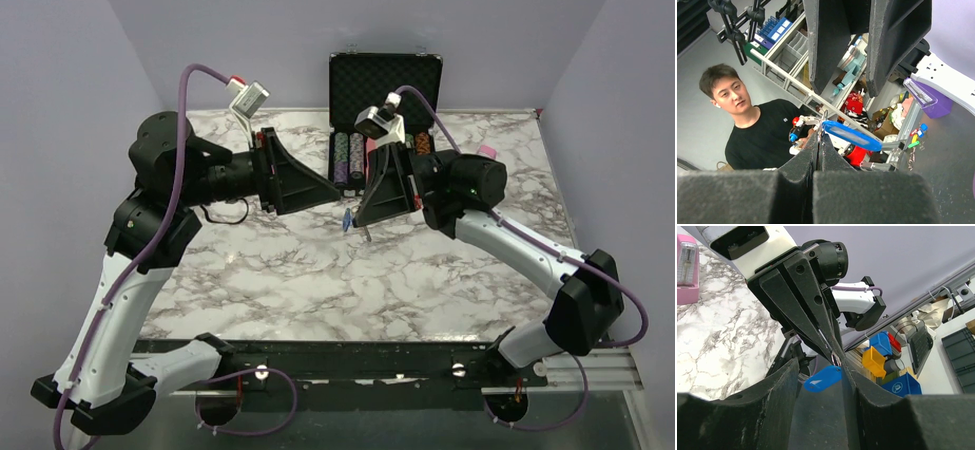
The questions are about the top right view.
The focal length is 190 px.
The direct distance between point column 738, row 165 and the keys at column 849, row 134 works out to 95 centimetres.
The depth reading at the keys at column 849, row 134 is 14 centimetres.
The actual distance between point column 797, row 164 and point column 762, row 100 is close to 247 centimetres.
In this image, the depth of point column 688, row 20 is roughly 216 centimetres.
